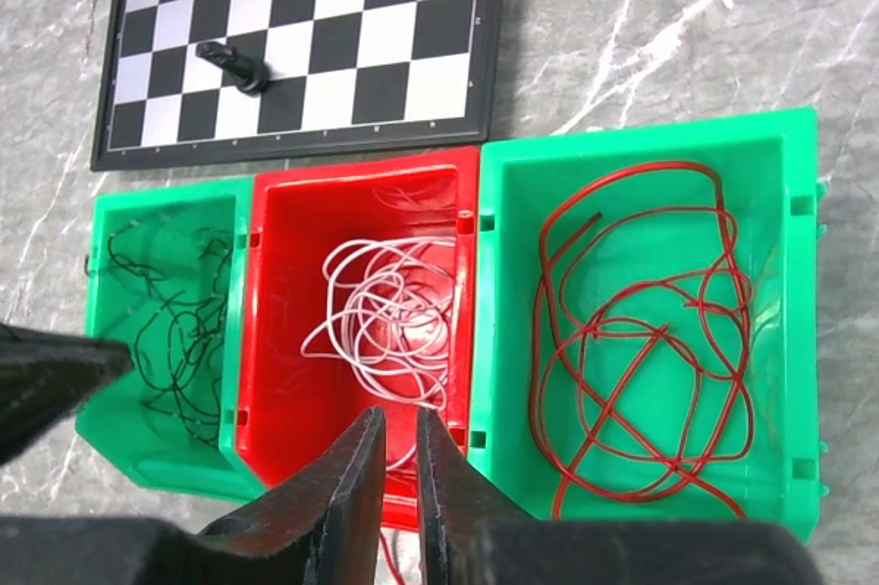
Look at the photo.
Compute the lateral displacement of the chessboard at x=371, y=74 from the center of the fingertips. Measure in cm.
2.5 cm left.

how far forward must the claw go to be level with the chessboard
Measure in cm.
Roughly 25.9 cm ahead of the tips.

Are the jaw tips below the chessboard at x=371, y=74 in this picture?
Yes.

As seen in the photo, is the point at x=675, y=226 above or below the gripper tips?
The point at x=675, y=226 appears above the gripper tips in the photo.

